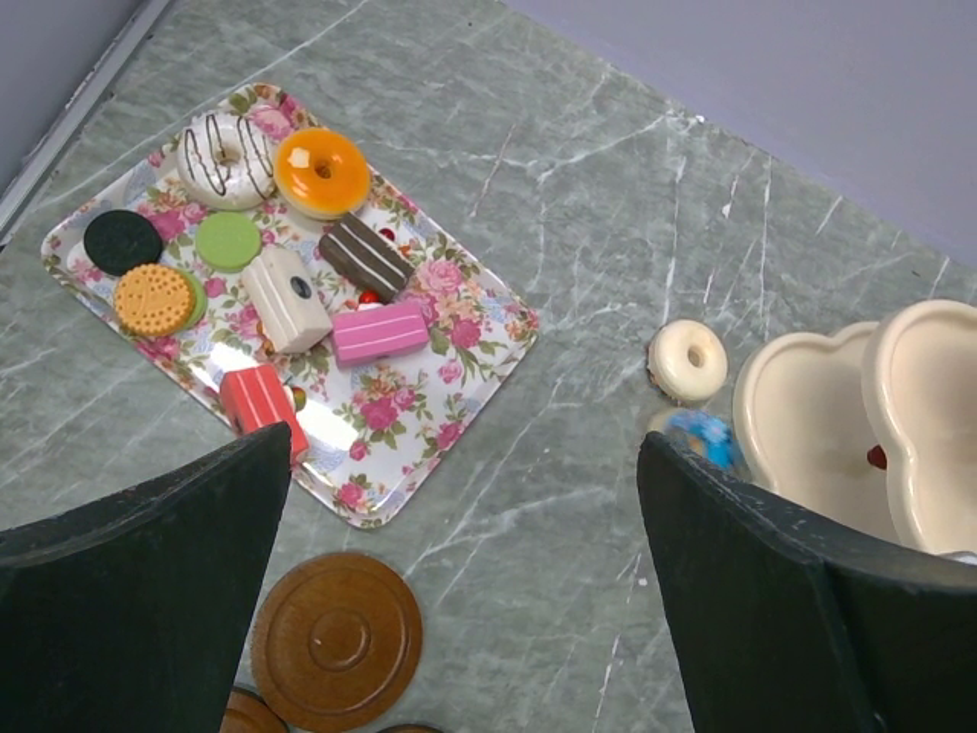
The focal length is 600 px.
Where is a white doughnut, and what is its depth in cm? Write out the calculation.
Location: (225, 156)
Opposite edges: (225, 113), (225, 209)
Span in pixels = 209 - 113 = 96 px
Physical span ~ 6.9 cm
Distance from the camera = focal length * physical span / span in pixels = 600 * 6.9 / 96 = 43.1 cm
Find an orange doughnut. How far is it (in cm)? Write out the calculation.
Location: (321, 168)
Opposite edges: (300, 130), (342, 215)
Span in pixels = sqrt((342 - 300)**2 + (215 - 130)**2) = 95 px
Physical span ~ 6.8 cm
Distance from the camera = focal length * physical span / span in pixels = 600 * 6.8 / 95 = 42.9 cm
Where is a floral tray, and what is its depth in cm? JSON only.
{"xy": [382, 420], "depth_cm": 43.5}
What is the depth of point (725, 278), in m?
0.558
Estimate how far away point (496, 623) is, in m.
0.428
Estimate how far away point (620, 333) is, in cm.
51.2
